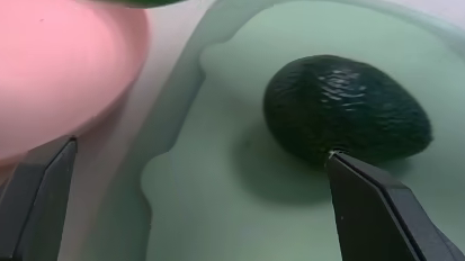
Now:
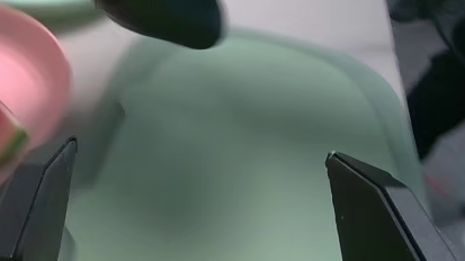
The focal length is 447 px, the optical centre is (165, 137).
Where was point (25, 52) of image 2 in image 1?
[105, 7]
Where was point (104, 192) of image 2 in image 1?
[182, 158]
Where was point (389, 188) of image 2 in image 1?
on the gripper
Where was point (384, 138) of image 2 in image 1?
out of view
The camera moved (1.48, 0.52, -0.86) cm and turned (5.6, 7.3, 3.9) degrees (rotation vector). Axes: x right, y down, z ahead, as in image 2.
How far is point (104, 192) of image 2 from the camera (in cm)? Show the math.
In image 1: (182, 158)
Lens distortion: small
Without the rotation = (182, 158) rotated by (-5.6, -7.3, -3.9) degrees = (128, 203)
Parallax in x = 128 - 104 = 24 px
Pixels from centre = 128 - 165 = -37 px
Depth = (focal length × move right - pixels from centre × move ahead) / parallax = (447 × 1.48 - (-37) × (-0.86)) / 24 = (661.56 - 31.82) / 24 = 629.74 / 24 = 26.2 cm
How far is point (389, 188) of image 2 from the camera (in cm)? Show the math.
In image 1: it moves with the camera, so can't triangulate
Estimated depth ≈ 9.8 cm
